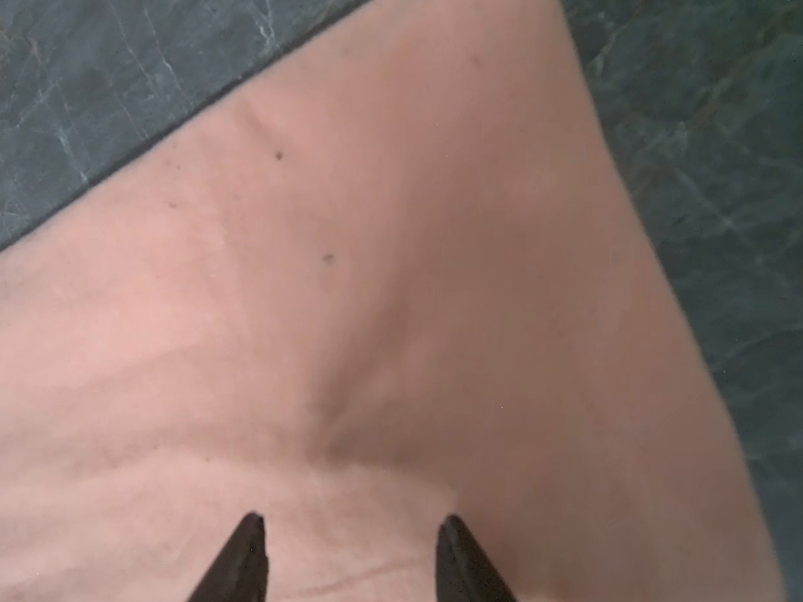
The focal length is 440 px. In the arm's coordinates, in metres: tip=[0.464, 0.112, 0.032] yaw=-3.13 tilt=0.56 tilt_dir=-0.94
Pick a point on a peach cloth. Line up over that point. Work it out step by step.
Peach cloth: at (347, 323)
Where the gripper would land: (374, 494)
Gap right in the image: about -0.007 m
Gap up in the image: about 0.041 m
Image right, in the arm's axes = (cos(yaw), sin(yaw)) = (cos(-3.13), sin(-3.13)) = (-1.000, -0.012)
Image up, in the arm's axes = (-sin(yaw), cos(yaw)) = (0.012, -1.000)
Move = gap right * image right + gap up * image up = -0.007 * (-1.000, -0.012) + 0.041 * (0.012, -1.000) = (0.007, -0.041) m
New position = tip + move = (0.464, 0.112) + (0.007, -0.041) = (0.471, 0.071) m
Length of the move = sqrt(0.007^2 + (-0.041)^2) = 0.042 m
Lined up before the move (within 0.02 m)? 0.042 >= 0.02, so no
